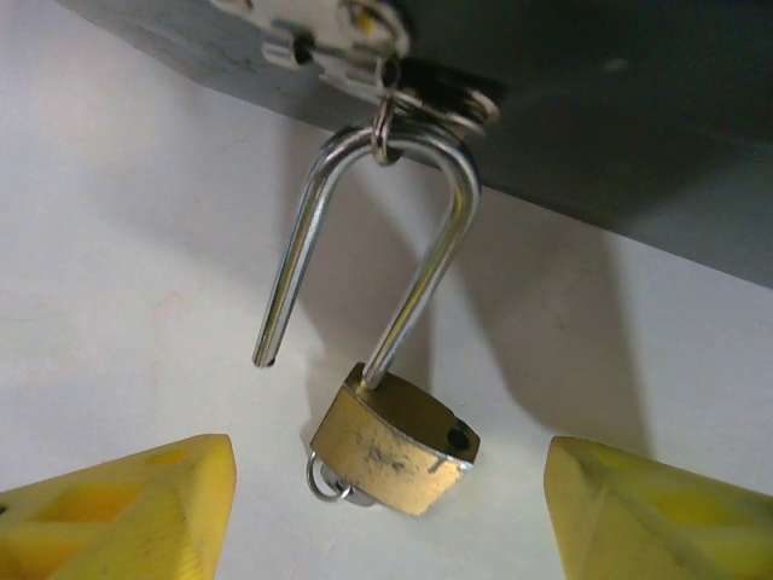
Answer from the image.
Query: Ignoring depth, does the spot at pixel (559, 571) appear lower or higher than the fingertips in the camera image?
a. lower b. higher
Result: a.
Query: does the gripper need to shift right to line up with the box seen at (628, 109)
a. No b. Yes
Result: b.
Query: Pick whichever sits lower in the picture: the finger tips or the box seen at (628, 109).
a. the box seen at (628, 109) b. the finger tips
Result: b.
